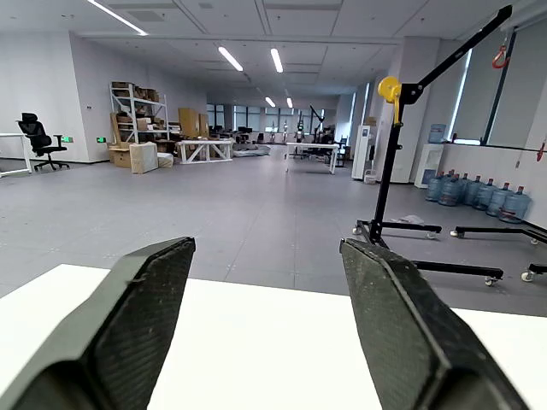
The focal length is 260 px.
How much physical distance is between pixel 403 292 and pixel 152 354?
0.068m

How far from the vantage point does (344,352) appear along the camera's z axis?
34.9cm

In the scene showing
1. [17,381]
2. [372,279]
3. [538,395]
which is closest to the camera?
[17,381]

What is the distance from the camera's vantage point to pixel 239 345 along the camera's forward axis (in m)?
0.352

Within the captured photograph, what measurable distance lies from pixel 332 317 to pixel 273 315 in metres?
0.094

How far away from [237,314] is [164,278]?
0.354 metres

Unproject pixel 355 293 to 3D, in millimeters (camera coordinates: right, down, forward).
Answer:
(28, 24, 89)

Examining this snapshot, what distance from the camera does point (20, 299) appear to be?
0.414 m

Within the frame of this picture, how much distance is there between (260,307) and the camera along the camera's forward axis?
42.6 cm

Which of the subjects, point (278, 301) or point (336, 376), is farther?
point (278, 301)

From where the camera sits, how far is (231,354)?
0.337m

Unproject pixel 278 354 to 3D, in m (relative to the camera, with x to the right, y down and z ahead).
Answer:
(0.006, 0.171, 0.341)

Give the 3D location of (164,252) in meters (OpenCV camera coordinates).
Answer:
(-0.034, 0.009, 0.080)

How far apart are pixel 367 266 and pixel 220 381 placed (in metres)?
0.294

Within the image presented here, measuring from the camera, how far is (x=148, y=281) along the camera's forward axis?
0.069 m

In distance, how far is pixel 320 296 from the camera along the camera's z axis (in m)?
0.460

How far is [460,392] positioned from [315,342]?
33.1cm

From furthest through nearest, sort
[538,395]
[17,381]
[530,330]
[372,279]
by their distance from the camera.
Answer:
[530,330] → [538,395] → [372,279] → [17,381]

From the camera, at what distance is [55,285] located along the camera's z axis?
453 millimetres

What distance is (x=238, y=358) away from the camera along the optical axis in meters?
0.332

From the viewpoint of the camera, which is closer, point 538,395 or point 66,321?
point 66,321

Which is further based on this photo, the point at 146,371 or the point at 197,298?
the point at 197,298

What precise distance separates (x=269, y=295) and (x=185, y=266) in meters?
0.379
